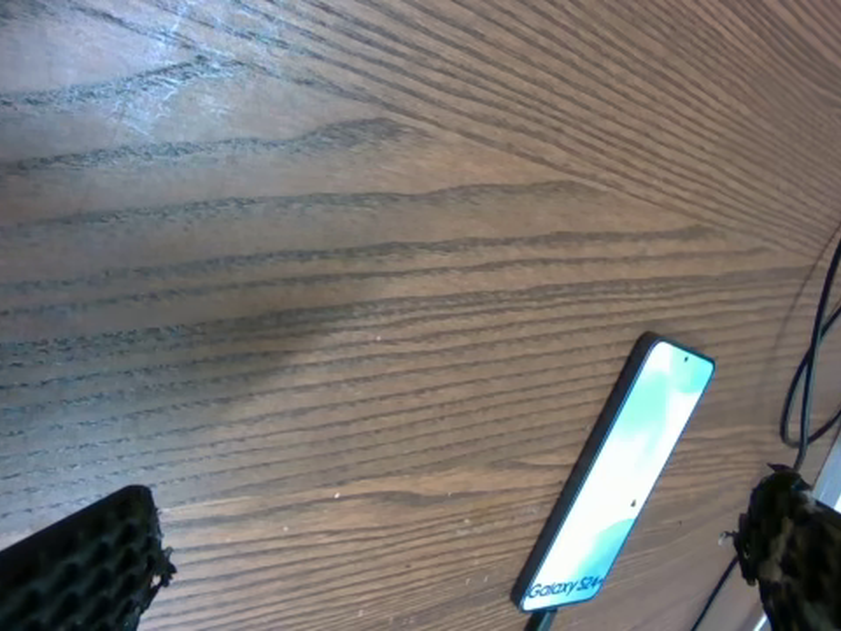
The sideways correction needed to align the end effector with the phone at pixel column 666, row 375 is 11.3 centimeters right.
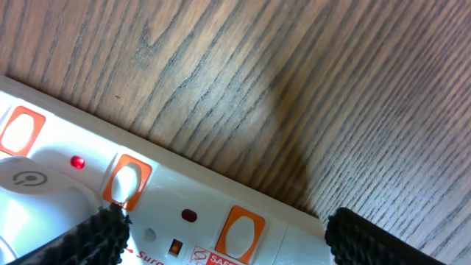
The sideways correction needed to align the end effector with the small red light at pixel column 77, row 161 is 6.8 centimeters left.
